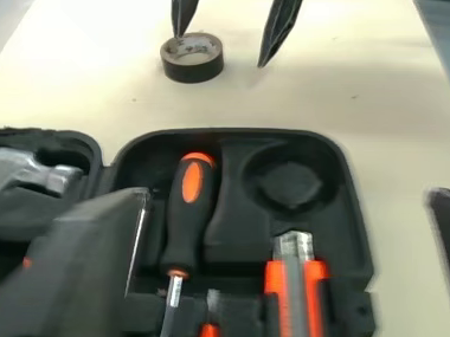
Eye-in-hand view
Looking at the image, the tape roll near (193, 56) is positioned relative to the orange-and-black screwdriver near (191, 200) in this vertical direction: up.
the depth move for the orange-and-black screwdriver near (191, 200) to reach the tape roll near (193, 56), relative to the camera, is farther
